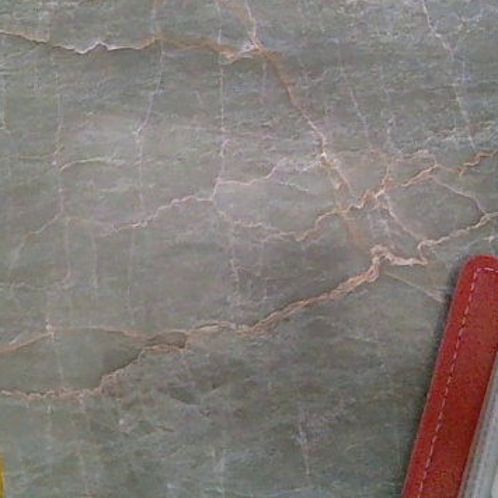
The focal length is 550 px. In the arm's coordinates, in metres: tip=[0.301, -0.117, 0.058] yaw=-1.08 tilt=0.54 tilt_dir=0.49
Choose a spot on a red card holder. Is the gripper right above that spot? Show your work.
Red card holder: pixel (488, 279)
Going straight down, the gripper lands at: (269, 394)
Gap right in the image ≈ 0.055 m
Gap up in the image ≈ 0.028 m
Image right, in the arm's axes = (cos(yaw), sin(yaw)) = (cos(-1.08), sin(-1.08)) = (0.471, -0.882)
Image up, in the arm's axes = (-sin(yaw), cos(yaw)) = (0.882, 0.471)
Move = gap right * image right + gap up * image up = 0.055 * (0.471, -0.882) + 0.028 * (0.882, 0.471) = (0.051, -0.035) m
Target = tip + move = (0.301, -0.117) + (0.051, -0.035) = (0.352, -0.152) m
Distance to move = sqrt(0.051^2 + (-0.035)^2) = 0.062 m
Lined up (within 0.02 m)? 0.062 >= 0.02, so no
